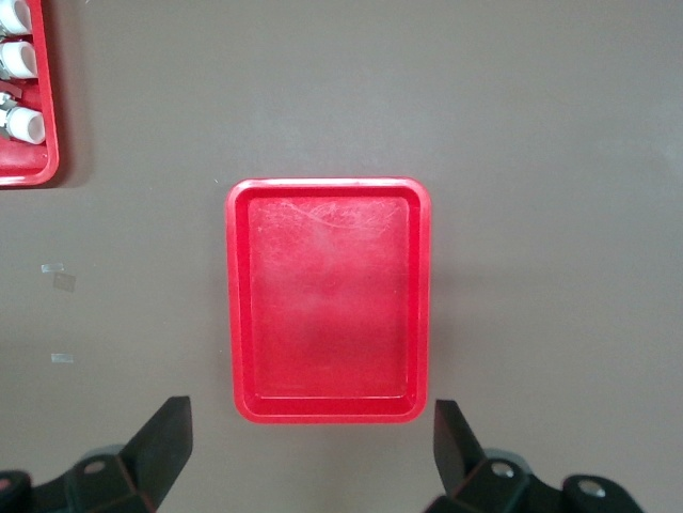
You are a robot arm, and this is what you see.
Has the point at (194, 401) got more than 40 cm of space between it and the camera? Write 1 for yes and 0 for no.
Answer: 1
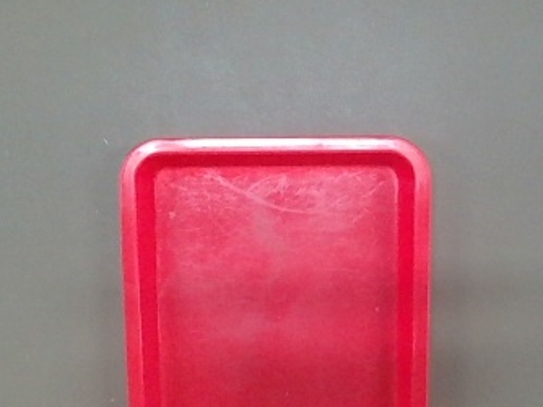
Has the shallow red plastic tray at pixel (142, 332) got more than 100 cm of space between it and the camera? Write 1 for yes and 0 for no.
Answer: 0
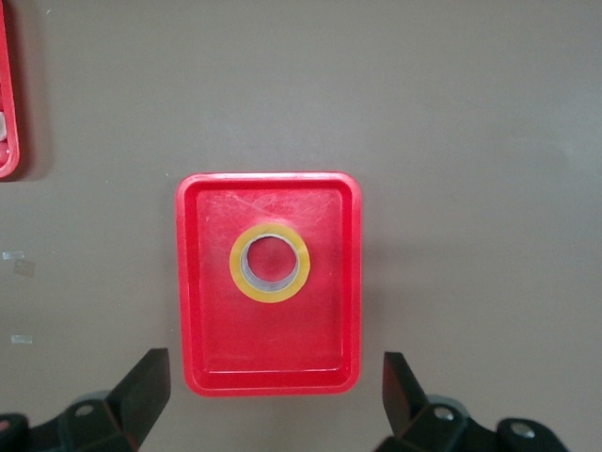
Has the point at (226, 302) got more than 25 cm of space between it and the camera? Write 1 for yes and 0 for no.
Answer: 1
